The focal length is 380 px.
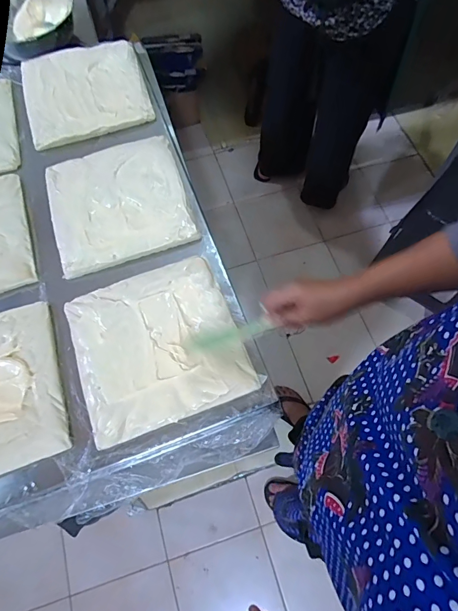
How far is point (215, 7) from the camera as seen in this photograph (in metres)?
1.616

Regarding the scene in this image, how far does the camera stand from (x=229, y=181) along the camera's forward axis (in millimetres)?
1764

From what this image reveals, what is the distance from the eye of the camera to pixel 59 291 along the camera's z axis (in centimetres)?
66.1

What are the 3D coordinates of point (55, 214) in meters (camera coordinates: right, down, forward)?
(-0.323, -0.170, 0.704)

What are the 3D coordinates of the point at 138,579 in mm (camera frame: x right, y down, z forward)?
(-281, 854, 1174)

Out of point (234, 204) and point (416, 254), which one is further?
point (234, 204)

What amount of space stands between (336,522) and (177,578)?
3.840 ft

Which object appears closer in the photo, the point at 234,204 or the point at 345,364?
the point at 345,364

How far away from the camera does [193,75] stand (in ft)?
5.760

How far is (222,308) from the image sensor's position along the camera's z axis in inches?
24.53

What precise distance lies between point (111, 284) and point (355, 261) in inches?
48.12

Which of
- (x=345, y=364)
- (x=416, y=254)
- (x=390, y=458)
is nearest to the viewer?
(x=390, y=458)

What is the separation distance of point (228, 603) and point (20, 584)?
649mm

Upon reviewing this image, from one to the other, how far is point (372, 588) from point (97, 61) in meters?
1.042

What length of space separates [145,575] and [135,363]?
97.3 cm

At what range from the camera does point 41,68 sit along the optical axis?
85.1 cm

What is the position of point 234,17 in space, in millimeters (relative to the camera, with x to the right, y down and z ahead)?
(24, -1213, 1586)

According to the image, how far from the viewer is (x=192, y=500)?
124.6cm

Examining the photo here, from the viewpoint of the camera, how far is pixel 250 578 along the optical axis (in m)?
1.180

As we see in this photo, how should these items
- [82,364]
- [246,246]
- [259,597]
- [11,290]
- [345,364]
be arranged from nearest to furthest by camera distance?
1. [82,364]
2. [11,290]
3. [259,597]
4. [345,364]
5. [246,246]

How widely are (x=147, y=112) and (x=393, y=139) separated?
1.566 meters

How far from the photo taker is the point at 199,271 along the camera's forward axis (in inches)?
25.27

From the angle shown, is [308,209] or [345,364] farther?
[308,209]
